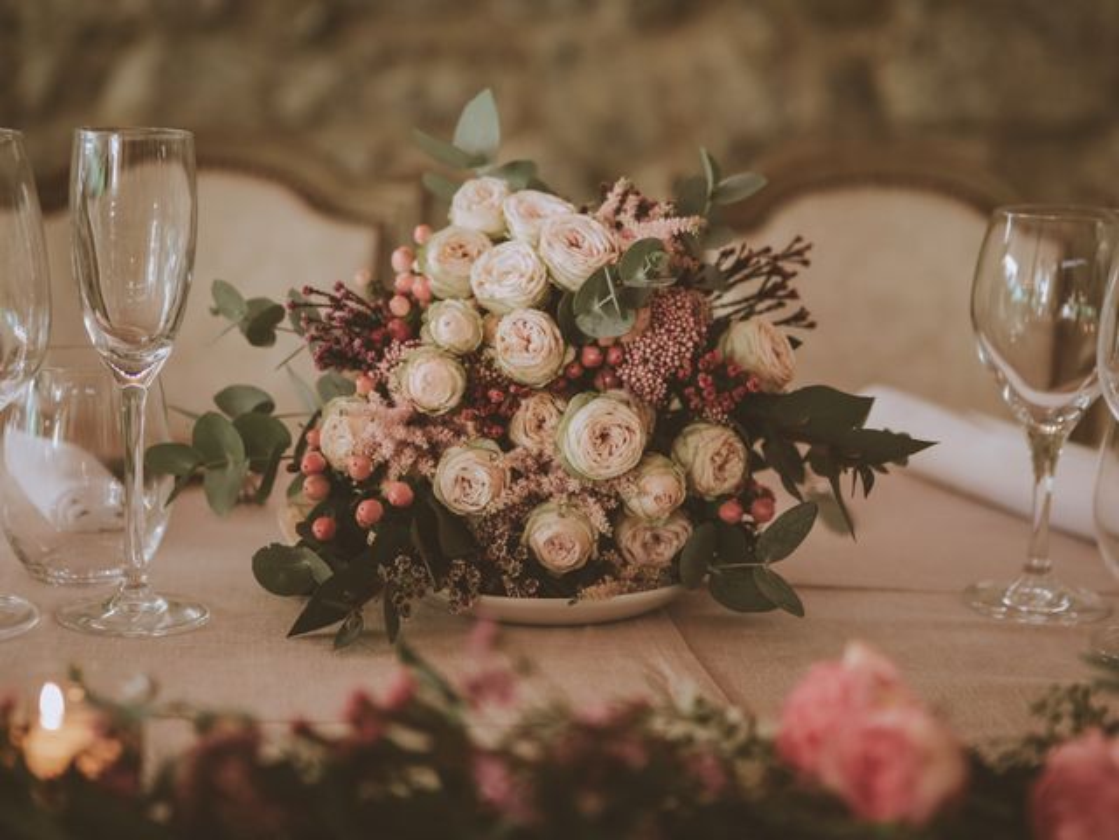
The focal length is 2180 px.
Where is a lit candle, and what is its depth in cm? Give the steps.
Position in the image: (56, 734)
Opposite edges: (44, 777), (62, 690)
Apparent size = sqrt((62 - 44)^2 + (777 - 690)^2) = 89 px
Physical size ≈ 2.7 cm
Distance = focal length * physical size / apparent size = 2180 * 2.7 / 89 = 66.1 cm
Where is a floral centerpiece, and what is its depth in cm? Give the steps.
Position in the image: (541, 406)
Opposite edges: (147, 459), (924, 443)
Apparent size = sqrt((924 - 147)^2 + (459 - 443)^2) = 777 px
Physical size ≈ 34.3 cm
Distance = focal length * physical size / apparent size = 2180 * 34.3 / 777 = 96.2 cm
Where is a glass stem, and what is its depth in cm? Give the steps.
Position in the image: (133, 489)
Opposite edges: (133, 384), (133, 595)
Apparent size = 595 - 384 = 211 px
Physical size ≈ 9.3 cm
Distance = focal length * physical size / apparent size = 2180 * 9.3 / 211 = 96.1 cm
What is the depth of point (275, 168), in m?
1.715
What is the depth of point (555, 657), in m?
0.927
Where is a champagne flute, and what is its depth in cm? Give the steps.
Position in the image: (133, 324)
Opposite edges: (133, 128), (133, 636)
Apparent size = 636 - 128 = 508 px
Physical size ≈ 21.4 cm
Distance = focal length * physical size / apparent size = 2180 * 21.4 / 508 = 91.8 cm
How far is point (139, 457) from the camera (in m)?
0.957
